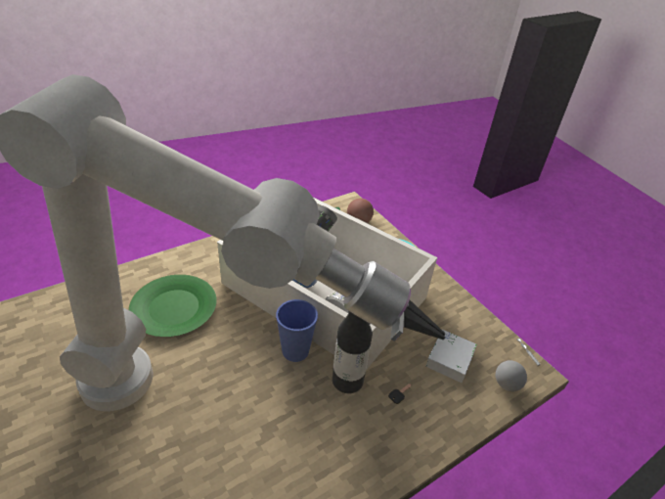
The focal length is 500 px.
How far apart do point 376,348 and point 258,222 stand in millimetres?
485

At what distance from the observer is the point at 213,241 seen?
1213mm

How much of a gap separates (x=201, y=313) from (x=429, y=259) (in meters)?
0.48

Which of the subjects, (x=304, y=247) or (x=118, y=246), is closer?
(x=304, y=247)

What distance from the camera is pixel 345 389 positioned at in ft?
2.98

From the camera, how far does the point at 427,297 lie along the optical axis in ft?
3.66

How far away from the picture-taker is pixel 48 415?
84.3cm

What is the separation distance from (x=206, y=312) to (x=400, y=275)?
0.43 meters

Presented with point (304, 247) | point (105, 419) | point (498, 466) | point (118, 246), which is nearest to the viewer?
point (304, 247)

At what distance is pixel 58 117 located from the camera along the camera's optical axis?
512mm

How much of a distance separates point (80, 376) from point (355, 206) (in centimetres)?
71.8

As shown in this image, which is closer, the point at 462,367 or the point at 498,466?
the point at 462,367

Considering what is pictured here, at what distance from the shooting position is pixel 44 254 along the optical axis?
96.06 inches

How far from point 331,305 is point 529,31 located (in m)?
2.25

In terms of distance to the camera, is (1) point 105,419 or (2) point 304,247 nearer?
(2) point 304,247

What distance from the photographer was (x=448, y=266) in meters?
2.58

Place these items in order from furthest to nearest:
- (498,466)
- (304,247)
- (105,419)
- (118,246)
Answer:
(118,246)
(498,466)
(105,419)
(304,247)

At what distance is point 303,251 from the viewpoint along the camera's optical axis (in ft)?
1.90

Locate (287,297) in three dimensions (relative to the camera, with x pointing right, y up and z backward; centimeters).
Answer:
(-8.9, -9.5, -97.7)

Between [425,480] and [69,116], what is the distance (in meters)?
0.72

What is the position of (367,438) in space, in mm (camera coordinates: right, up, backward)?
(59, -323, -849)

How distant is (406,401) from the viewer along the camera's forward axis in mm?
909

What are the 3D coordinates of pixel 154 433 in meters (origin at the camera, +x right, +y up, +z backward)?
(-0.296, -0.306, -0.831)
